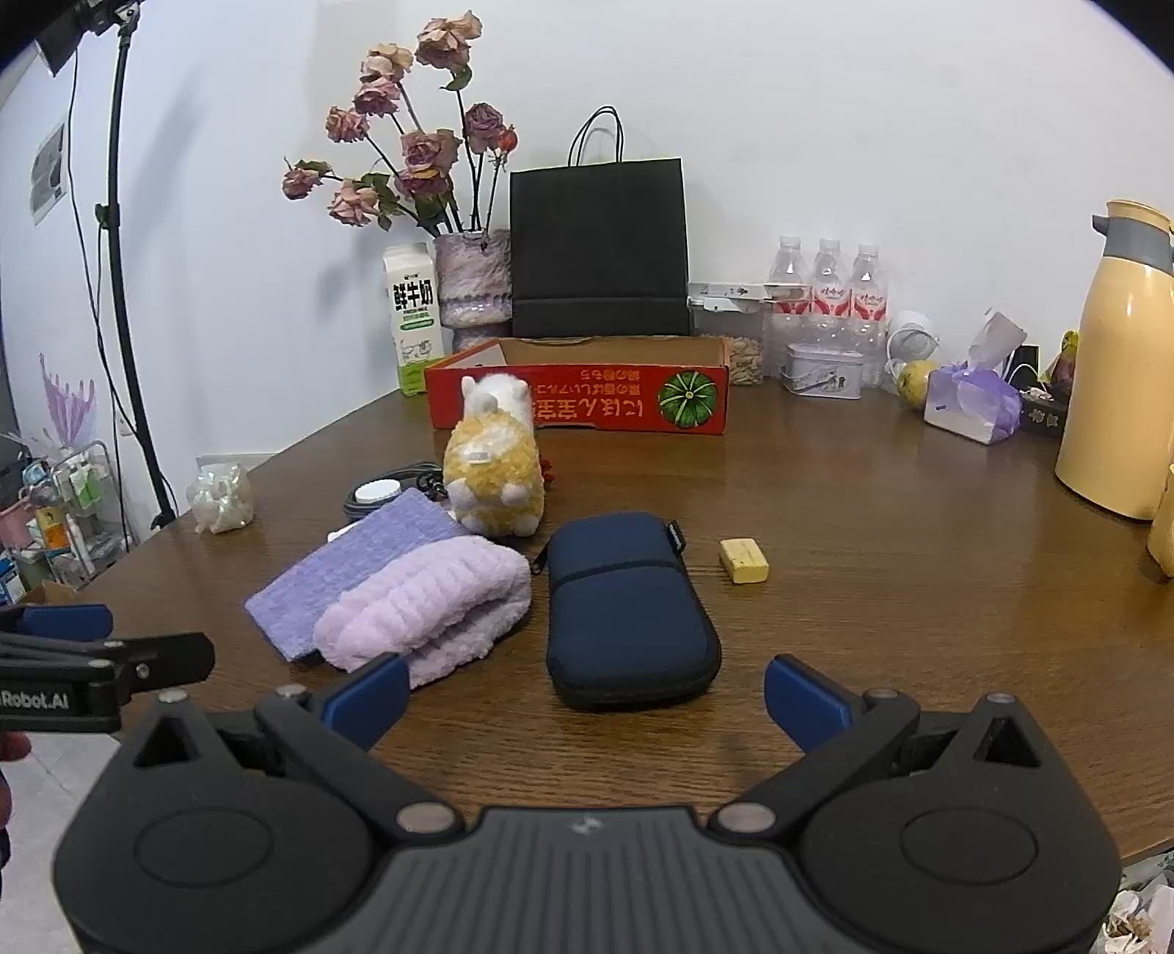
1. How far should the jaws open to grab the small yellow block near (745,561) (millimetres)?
The small yellow block near (745,561): about 27 mm.
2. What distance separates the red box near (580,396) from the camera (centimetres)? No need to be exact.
54 cm, roughly.
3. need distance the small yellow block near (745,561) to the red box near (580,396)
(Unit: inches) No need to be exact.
Roughly 12 in in a straight line.
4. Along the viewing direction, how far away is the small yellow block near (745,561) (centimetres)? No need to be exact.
I'd say 30 cm.
